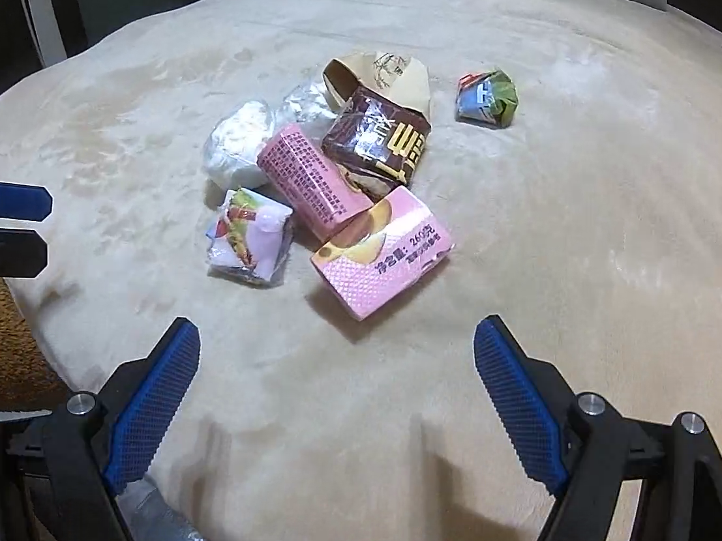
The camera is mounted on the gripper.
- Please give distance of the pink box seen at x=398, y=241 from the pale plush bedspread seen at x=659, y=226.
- I get 203 millimetres.
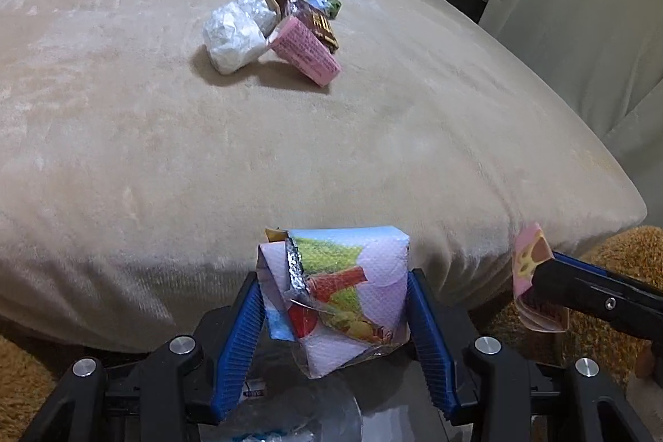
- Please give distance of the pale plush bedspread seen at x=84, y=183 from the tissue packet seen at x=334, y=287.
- I get 156 millimetres.
